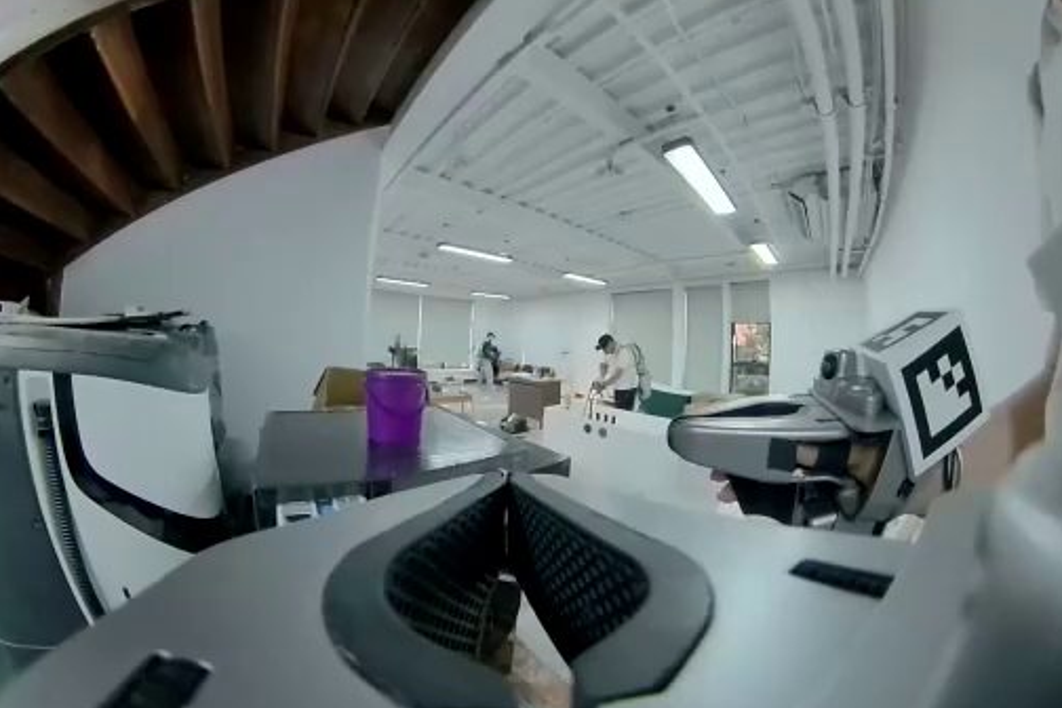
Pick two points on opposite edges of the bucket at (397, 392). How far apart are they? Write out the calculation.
True size ≈ 14.0 cm
Edges: (367, 408), (424, 408)
Size in pixels = 424 - 367 = 57 px
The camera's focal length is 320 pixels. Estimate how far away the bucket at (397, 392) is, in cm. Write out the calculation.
Depth = focal length × true size / size in pixels = 320 × 14.0 / 57 = 78.6 cm
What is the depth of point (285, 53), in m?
0.928
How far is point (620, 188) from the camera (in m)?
2.912
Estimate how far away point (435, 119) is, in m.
1.757
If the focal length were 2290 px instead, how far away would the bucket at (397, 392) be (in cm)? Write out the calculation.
Depth = focal length × true size / size in pixels = 2290 × 14.0 / 57 = 562.5 cm
